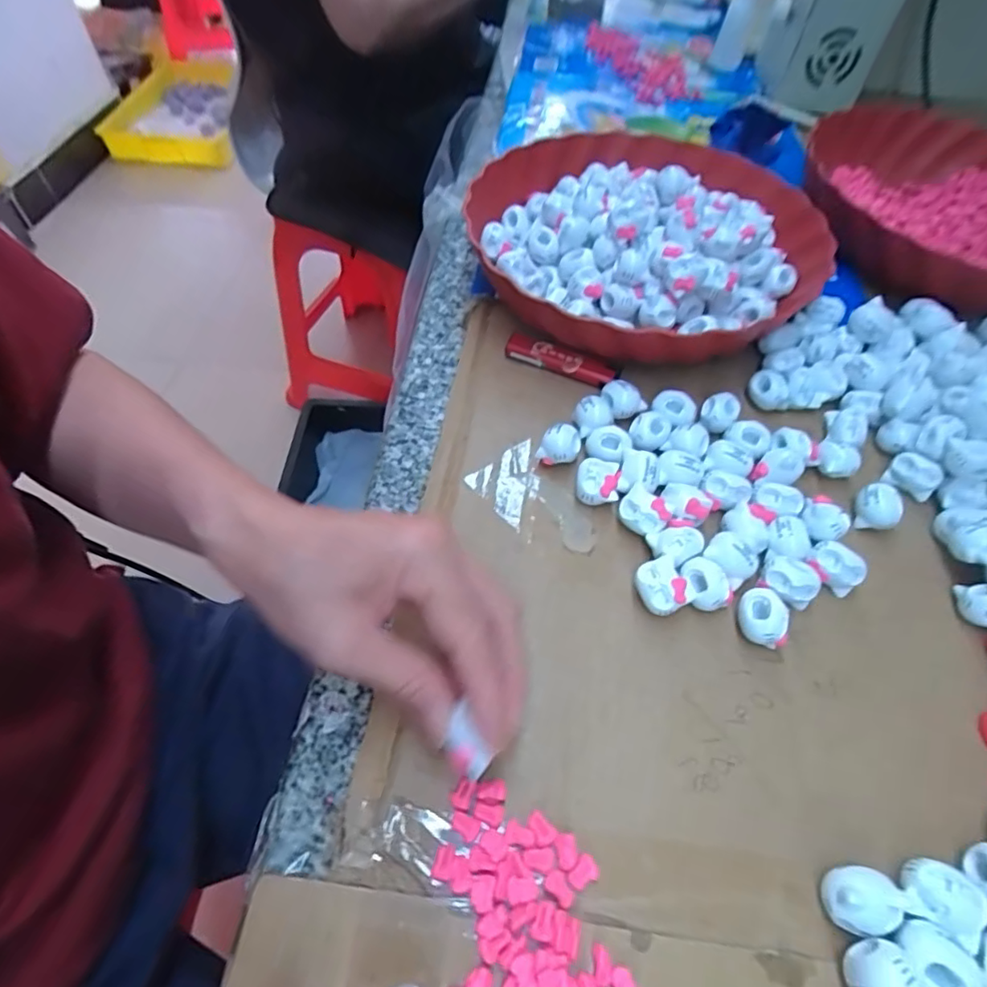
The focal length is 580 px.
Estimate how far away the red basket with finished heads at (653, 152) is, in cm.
41.0
